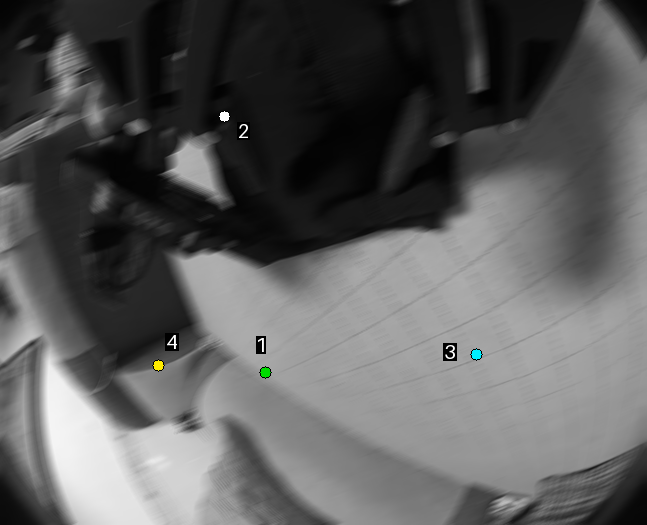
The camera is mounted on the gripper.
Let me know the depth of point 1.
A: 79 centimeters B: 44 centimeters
B
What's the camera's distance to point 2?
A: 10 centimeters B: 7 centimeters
B
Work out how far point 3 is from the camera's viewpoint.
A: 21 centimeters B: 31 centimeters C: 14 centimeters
C
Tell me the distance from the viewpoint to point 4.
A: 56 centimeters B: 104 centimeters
A
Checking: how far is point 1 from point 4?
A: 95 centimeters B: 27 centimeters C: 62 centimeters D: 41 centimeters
D
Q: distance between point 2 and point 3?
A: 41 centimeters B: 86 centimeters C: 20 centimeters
C
